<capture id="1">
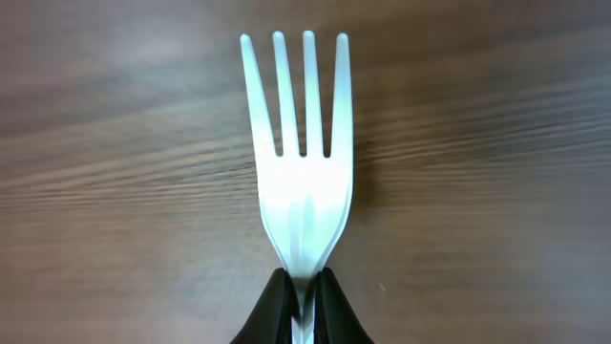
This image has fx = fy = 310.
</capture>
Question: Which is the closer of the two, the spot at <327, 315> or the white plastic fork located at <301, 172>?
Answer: spot at <327, 315>

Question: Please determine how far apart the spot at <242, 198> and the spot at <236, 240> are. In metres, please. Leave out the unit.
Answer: 0.018

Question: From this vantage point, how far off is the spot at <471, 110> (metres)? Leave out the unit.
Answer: 0.104

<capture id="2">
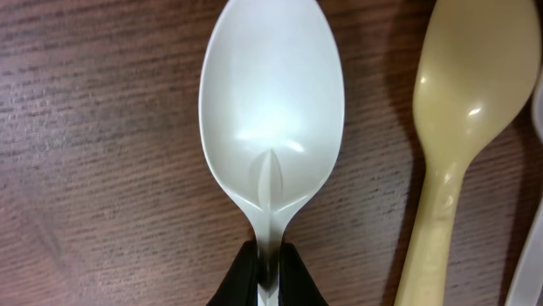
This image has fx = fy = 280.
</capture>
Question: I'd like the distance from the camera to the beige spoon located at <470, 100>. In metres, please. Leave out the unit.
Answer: 0.078

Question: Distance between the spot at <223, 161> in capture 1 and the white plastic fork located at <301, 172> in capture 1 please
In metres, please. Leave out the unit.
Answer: 0.030

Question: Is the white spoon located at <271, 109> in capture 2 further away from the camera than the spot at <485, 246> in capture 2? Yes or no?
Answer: no

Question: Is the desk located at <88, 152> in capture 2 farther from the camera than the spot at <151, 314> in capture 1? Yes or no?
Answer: no

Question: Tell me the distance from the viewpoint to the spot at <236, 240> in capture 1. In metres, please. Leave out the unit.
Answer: 0.125

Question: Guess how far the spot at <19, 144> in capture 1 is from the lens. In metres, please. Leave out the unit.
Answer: 0.122

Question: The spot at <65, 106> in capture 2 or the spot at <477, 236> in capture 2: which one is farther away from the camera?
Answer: spot at <477, 236> in capture 2

